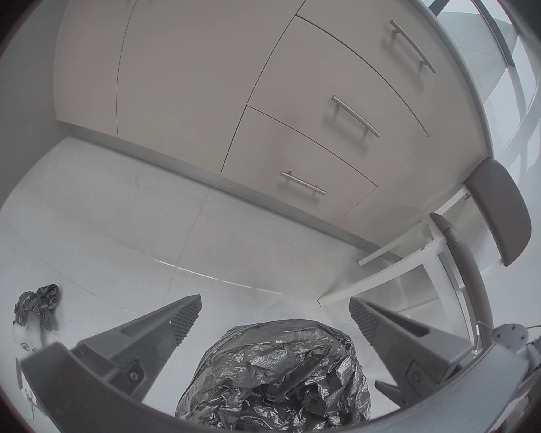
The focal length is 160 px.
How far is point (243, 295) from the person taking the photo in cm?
39.8

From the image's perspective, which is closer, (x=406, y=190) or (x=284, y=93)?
(x=284, y=93)

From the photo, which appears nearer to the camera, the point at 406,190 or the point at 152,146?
the point at 152,146

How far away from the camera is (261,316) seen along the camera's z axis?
383mm

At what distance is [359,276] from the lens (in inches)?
26.55

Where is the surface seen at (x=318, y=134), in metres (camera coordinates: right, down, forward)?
(0.117, -0.203, 0.357)

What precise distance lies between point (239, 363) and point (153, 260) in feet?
1.135

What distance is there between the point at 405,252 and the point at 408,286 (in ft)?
0.944

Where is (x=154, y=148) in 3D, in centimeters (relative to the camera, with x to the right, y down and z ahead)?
(-35.2, -20.8, 39.6)

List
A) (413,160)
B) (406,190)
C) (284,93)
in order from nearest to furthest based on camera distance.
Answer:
(284,93) < (413,160) < (406,190)

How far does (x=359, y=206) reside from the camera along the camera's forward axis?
52.0cm

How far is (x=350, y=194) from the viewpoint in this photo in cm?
48.7

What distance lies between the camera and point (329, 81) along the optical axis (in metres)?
0.261

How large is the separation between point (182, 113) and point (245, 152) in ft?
0.638

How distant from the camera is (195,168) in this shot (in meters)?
0.516

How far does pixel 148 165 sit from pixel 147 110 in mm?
241

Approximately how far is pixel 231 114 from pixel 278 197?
0.287 meters

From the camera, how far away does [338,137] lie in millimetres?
356

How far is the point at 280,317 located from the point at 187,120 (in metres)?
0.588

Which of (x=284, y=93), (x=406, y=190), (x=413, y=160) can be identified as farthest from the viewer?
(x=406, y=190)

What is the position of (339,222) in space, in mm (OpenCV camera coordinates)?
(272, 22, 590)

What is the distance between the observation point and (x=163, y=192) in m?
0.463

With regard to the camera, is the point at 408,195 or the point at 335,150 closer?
the point at 335,150
